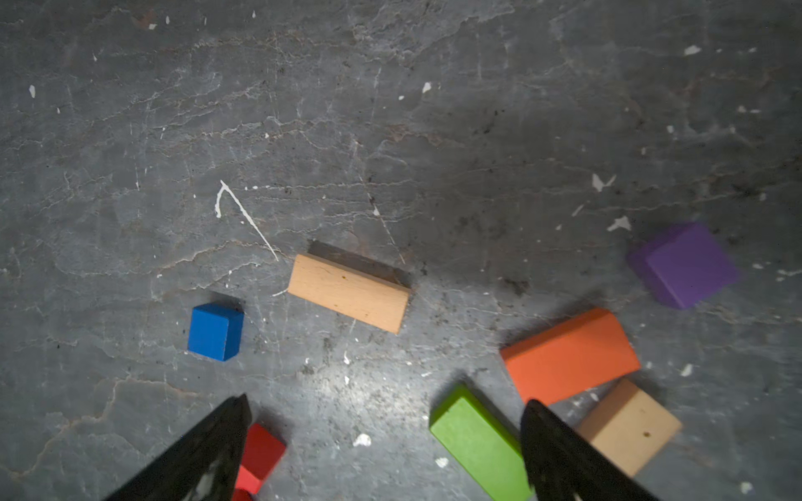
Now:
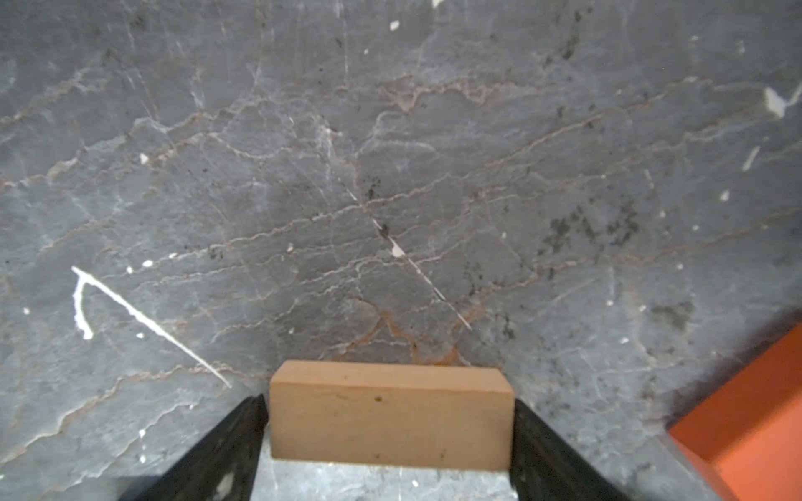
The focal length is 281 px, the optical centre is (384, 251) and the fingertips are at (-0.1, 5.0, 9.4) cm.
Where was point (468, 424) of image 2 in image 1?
[382, 302]
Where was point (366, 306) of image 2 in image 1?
[353, 237]
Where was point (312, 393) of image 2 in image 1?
[316, 265]
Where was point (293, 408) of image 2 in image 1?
[303, 270]
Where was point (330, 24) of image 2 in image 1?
[369, 90]
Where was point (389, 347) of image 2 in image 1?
[360, 262]
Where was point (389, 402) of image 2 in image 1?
[348, 280]
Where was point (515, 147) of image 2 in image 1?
[448, 173]
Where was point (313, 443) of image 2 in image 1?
[308, 289]
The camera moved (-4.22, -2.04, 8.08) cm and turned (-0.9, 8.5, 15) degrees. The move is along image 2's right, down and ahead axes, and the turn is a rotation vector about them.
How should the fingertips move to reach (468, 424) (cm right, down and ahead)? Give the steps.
Same point in image 1: (382, 302)
Lens distortion: small
Without the rotation = (382, 302) rotated by (0.9, -8.5, -15) degrees = (353, 302)
Parallax in y = 302 - 424 = -122 px
Pixels from centre = 302 - 251 = 51 px
Depth = (focal length * move down - pixels from centre * move ahead) / parallax = (281 * (-2.04) - 51 * 8.08) / (-122) = (-573.24 - 412.08) / (-122) = -985.32 / (-122) = 8.1 cm
Right of the camera ≈ 2.4 cm
Down from the camera ≈ 4.7 cm
From the fingertips = (right, down, depth) - fingertips = (2.4, 4.7, 8.1) - (-0.1, 5.0, 9.4) = (2.5, -0.3, -1.3) cm
Between the fingers? maybe
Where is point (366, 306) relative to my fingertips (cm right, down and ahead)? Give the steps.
Same point in image 1: (353, 237)
Lens distortion: small, but non-square pixels can throw off triangulation
Depth by eye ≈ 9.8 cm
Right of the camera = (x - centre x) * depth / focal length = (366 - 384) * 9.8 / 281 = -0.6 cm
Down from the camera = (y - centre y) * depth / focal length = (306 - 251) * 9.8 / 281 = 1.9 cm
From the fingertips = (right, down, depth) - fingertips = (-0.6, 1.9, 9.8) - (-0.1, 5.0, 9.4) = (-0.5, -3.1, 0.4) cm
Between the fingers? no
